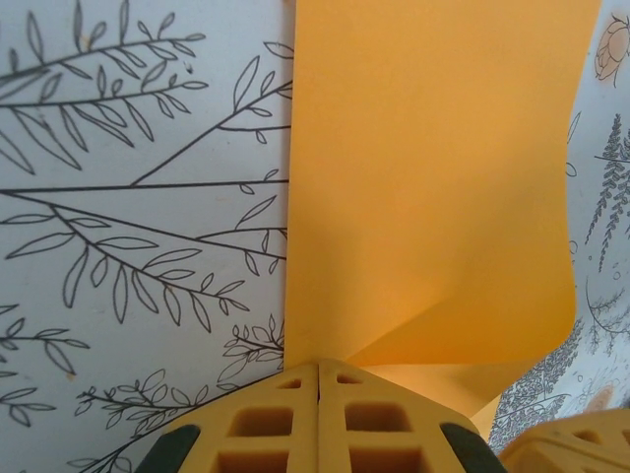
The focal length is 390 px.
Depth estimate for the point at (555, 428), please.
Estimated at 88mm.
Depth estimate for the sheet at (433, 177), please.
Estimated at 93mm.
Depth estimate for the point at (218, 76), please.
Estimated at 61mm.
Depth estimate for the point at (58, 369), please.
Estimated at 62mm.
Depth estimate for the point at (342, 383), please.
Estimated at 81mm.
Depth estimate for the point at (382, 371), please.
Estimated at 107mm.
